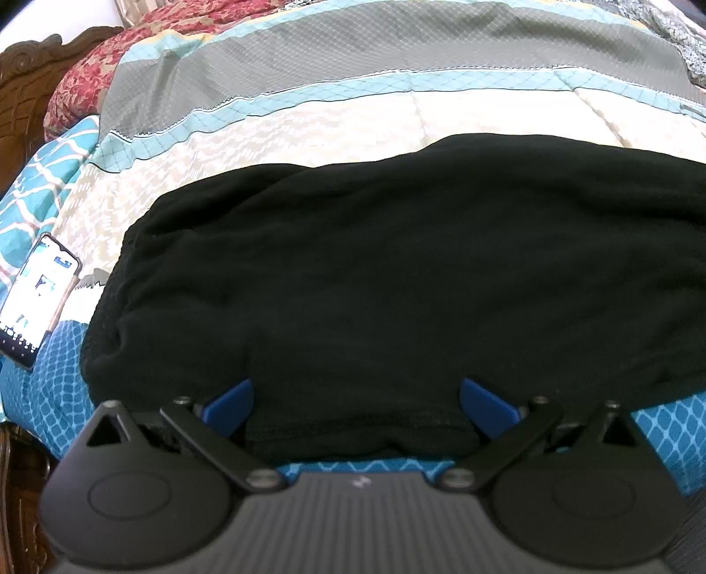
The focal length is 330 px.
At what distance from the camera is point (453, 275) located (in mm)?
168

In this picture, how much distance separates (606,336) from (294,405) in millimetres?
164

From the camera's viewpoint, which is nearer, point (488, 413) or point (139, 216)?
point (488, 413)

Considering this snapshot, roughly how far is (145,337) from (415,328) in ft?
0.504

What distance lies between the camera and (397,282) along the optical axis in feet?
0.562

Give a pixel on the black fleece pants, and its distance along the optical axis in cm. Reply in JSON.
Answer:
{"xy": [397, 273], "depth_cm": 17.4}

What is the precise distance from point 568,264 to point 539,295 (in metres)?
0.030

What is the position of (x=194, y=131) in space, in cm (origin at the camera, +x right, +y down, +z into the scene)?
(-25.9, -26.9, 41.4)

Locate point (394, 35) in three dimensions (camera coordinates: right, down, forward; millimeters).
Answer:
(59, -483, 444)

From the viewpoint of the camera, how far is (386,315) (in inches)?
6.40

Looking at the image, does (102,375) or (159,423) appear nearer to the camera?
(159,423)

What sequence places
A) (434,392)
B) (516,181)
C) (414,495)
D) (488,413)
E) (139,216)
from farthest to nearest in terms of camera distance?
(139,216) > (516,181) > (434,392) > (488,413) > (414,495)

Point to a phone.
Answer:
(37, 296)

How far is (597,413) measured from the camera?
2.95 inches

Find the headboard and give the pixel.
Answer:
(22, 97)

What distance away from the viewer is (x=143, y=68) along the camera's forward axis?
46.9cm

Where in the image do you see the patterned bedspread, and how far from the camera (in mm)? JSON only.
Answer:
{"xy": [309, 128], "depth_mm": 325}

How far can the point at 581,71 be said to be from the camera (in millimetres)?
321

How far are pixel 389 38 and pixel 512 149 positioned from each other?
451 mm

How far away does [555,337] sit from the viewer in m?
0.146

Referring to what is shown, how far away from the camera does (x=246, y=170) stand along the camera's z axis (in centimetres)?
22.1
